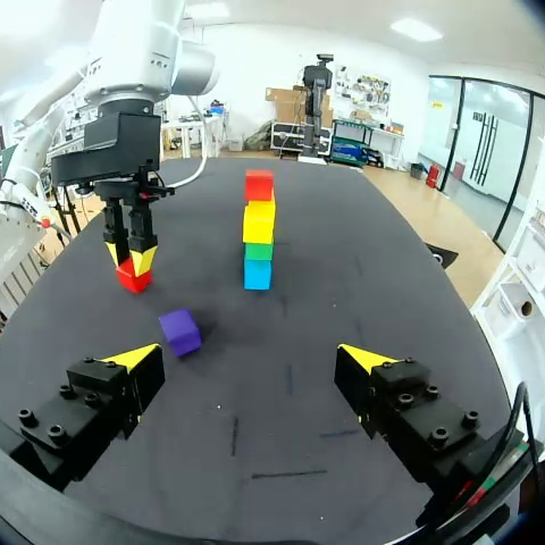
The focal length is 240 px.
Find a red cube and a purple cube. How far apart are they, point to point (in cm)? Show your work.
Red cube: pixel (259, 181), depth ≈ 25.6 cm
Purple cube: pixel (181, 332), depth ≈ 19.5 cm
Difference in the image plane ≈ 16.6 cm
Depth difference = 25.6 - 19.5 = 6.1 cm
Straight-line distance = √(difference in the image plane² + depth difference²) = √(16.6² + 6.1²) = 17.7 cm
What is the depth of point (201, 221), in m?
0.398
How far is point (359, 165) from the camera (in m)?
3.377
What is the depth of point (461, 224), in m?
2.186
